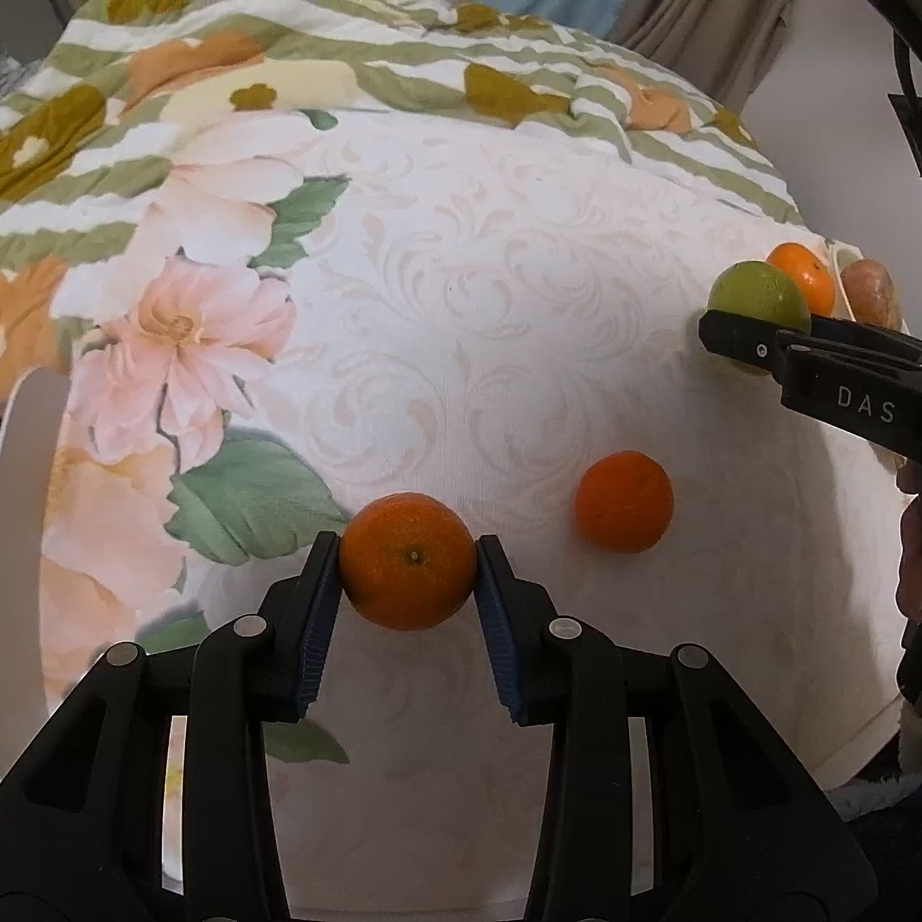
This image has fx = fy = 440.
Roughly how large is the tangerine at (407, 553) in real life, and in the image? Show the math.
Physical span ≈ 3.5 cm
Opposite edges: (407, 492), (407, 630)
Apparent span = 630 - 492 = 138 px
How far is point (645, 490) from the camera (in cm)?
12.9
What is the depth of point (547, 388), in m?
0.167
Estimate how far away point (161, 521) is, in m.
0.138
